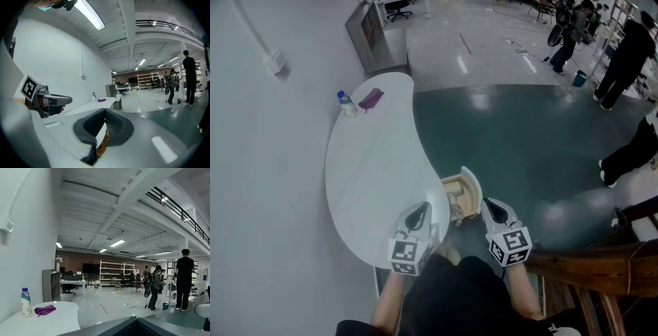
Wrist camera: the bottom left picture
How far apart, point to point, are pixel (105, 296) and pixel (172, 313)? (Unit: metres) approximately 3.24 m
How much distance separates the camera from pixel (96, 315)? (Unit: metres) approximately 2.47 m
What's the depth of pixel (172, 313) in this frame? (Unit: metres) approximately 1.80 m
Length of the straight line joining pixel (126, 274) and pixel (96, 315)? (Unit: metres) approximately 3.61 m
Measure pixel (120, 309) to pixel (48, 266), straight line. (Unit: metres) approximately 2.48 m
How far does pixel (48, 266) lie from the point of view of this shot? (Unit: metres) approximately 1.83 m
